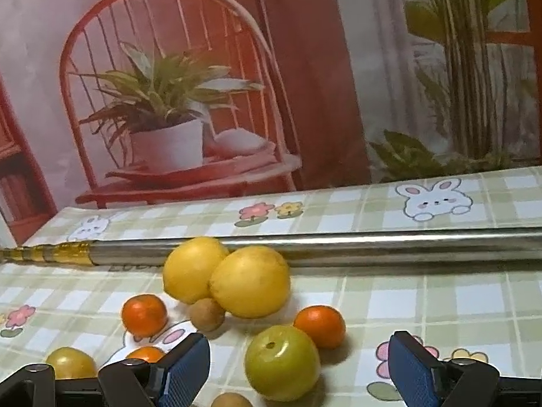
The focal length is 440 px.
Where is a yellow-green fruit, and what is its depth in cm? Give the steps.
Pixel: (189, 265)
Edges: (176, 299), (206, 237)
Size in the image = √((206 − 176)² + (299 − 237)²) = 69 px
Physical size ≈ 5.8 cm
Distance from the camera = focal length × physical size ÷ size in the image = 440 × 5.8 ÷ 69 = 37.0 cm
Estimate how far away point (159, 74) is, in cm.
66.3
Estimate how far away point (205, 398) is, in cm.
28.7
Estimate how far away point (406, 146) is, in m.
0.673
